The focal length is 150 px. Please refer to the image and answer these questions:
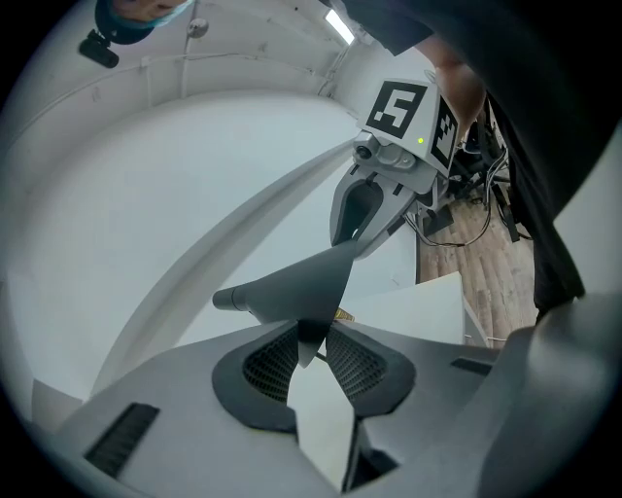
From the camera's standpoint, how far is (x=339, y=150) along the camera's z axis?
5.199ft

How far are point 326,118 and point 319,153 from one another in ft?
4.161

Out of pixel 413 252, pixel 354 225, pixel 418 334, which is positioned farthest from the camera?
pixel 413 252

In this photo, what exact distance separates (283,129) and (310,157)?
41.1 centimetres

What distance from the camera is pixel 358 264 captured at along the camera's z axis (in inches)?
38.63

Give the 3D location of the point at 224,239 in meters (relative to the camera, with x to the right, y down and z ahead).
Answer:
(-0.443, -0.045, 0.679)

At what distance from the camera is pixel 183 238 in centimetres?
45.0

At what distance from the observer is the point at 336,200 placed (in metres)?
0.185

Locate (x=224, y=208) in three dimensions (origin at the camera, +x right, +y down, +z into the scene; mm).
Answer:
(-385, -174, 572)

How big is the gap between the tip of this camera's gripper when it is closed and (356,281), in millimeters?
866

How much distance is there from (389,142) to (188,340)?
81.6 cm

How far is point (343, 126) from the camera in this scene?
1.832 m

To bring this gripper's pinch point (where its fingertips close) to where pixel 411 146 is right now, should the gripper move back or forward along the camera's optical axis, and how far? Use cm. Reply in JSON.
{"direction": "back", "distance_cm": 2.6}

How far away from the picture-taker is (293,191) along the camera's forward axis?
40.17 inches

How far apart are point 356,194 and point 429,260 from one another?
1713mm

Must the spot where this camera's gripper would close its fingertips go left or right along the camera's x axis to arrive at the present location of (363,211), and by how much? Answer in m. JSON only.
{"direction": "right", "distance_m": 0.063}

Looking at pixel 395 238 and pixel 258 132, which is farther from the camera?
pixel 395 238

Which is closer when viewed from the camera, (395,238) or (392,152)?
(392,152)

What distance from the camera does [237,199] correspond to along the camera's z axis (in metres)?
0.618

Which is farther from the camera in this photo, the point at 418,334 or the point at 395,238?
the point at 395,238

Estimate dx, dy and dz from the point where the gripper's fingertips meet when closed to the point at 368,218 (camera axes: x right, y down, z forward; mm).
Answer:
(52, -85, 38)

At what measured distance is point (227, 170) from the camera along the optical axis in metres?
0.660

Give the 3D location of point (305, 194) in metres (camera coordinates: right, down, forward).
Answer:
(-0.051, -0.410, 1.062)

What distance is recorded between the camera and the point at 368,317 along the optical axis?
0.556 meters

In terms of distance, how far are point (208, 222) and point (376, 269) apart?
1.081 metres

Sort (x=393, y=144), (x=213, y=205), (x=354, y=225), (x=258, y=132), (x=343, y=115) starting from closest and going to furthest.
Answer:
(x=393, y=144) → (x=354, y=225) → (x=213, y=205) → (x=258, y=132) → (x=343, y=115)

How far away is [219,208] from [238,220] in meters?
0.146
